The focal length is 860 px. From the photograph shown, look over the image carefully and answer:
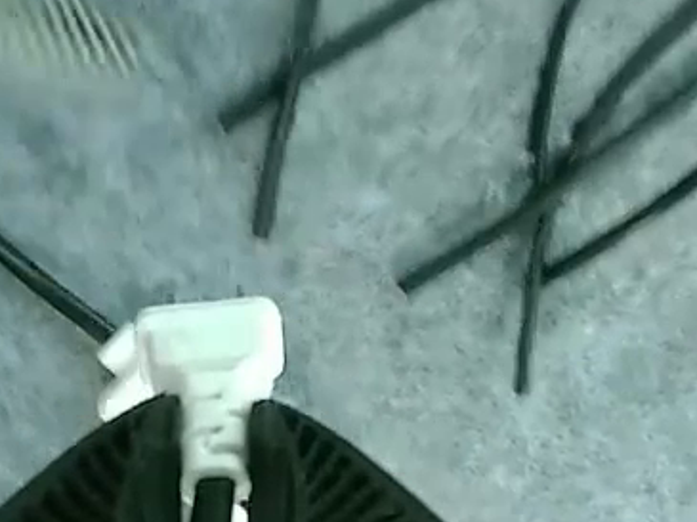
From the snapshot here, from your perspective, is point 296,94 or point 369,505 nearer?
point 369,505

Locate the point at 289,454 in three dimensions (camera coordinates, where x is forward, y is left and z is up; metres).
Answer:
(0.116, 0.008, -0.026)

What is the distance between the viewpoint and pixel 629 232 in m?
0.217

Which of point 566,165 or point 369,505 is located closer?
point 369,505

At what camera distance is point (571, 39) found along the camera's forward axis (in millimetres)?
226

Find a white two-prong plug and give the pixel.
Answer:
(205, 348)

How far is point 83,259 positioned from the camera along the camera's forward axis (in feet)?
0.668

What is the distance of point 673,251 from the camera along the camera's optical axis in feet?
0.765

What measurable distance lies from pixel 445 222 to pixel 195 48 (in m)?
0.076

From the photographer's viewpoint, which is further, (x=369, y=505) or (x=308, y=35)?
(x=308, y=35)

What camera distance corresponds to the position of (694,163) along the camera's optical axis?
0.233 m

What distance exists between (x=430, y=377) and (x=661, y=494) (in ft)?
0.229

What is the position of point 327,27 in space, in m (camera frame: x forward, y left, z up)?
(0.213, 0.005, 0.058)

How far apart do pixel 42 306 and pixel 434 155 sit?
0.104 m

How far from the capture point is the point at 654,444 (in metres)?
0.233

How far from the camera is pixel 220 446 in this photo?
0.124 meters

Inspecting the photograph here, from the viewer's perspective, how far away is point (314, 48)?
21.2 centimetres

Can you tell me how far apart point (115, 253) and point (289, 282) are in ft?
0.142
